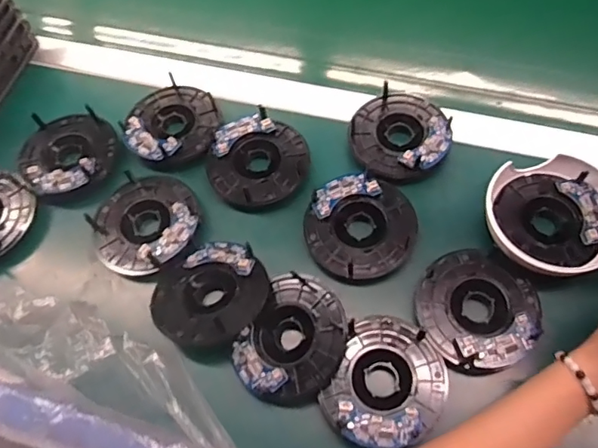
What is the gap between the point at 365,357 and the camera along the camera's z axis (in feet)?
1.40

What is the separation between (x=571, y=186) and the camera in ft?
1.52

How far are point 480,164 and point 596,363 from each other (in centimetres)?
23.5

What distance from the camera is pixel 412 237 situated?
46.6cm

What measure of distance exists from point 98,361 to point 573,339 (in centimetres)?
39.3

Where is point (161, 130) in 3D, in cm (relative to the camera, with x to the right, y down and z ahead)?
(-14.6, -9.9, 55.3)

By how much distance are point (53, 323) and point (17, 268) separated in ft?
0.41

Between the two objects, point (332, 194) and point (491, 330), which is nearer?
point (491, 330)

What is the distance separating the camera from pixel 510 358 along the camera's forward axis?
0.41 metres

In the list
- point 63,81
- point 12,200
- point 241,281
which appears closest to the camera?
point 241,281

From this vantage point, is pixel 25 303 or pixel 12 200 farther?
pixel 12 200

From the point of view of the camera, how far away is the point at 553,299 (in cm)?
43.5

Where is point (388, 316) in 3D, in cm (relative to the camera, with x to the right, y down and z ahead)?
(7.7, 7.9, 43.8)

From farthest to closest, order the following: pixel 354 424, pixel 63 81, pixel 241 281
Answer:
pixel 63 81 > pixel 241 281 > pixel 354 424

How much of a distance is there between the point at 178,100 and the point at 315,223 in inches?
8.65

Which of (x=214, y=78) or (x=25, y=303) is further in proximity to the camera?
(x=214, y=78)

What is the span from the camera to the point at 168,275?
47.1 cm

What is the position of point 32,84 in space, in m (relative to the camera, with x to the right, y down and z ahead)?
(-0.312, -0.164, 0.616)

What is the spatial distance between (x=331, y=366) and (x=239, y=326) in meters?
0.09

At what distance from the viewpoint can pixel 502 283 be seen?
1.442 feet

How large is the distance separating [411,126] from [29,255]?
1.329ft

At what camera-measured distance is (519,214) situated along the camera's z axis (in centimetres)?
46.1

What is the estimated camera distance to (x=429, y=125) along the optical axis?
0.51m
